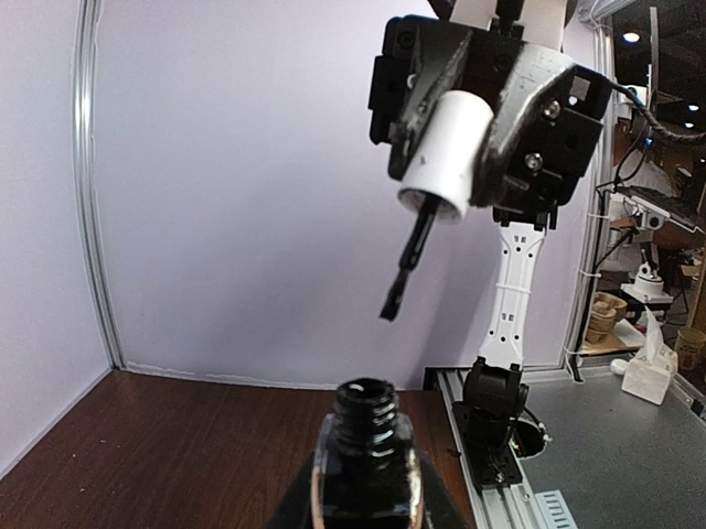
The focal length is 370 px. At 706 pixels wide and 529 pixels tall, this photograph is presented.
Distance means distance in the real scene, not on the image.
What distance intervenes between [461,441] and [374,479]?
0.530 m

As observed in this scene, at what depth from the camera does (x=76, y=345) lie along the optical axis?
61.4 cm

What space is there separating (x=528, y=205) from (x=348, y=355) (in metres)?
0.609

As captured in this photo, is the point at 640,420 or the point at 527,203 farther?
the point at 640,420

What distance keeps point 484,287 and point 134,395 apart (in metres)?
0.715

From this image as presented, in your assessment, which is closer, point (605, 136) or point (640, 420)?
point (640, 420)

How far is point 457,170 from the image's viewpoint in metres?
0.076

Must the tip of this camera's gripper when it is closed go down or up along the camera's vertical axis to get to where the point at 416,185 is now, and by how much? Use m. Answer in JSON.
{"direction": "up", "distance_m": 0.072}

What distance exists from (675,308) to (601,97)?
13.315 feet

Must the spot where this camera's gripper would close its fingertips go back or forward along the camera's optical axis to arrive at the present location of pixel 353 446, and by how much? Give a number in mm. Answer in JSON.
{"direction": "back", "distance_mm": 25}

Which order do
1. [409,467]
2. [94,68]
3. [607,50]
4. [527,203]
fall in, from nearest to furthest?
1. [409,467]
2. [527,203]
3. [607,50]
4. [94,68]

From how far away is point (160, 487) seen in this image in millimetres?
407

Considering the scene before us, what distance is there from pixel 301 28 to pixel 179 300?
0.573 meters

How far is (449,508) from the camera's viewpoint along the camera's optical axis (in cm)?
6.3

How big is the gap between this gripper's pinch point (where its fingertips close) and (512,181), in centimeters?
10.8

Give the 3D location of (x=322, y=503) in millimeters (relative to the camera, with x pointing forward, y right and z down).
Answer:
(62, -8, 43)

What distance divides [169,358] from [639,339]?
3.840 feet

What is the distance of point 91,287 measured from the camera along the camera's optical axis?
67.0cm

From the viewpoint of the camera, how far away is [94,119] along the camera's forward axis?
592 millimetres

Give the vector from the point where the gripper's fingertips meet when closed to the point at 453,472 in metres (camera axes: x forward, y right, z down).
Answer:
(0.372, 0.127, 0.224)

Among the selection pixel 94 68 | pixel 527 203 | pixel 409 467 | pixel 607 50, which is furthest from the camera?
pixel 94 68

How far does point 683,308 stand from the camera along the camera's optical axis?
9.009ft

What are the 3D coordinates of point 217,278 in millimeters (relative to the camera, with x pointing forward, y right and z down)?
(679, -279, 4)

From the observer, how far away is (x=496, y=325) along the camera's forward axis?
1.509 ft

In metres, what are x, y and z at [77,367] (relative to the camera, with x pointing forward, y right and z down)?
(0.609, -0.601, 0.193)

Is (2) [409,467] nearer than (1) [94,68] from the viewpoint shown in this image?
Yes

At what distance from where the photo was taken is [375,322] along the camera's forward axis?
69.5 cm
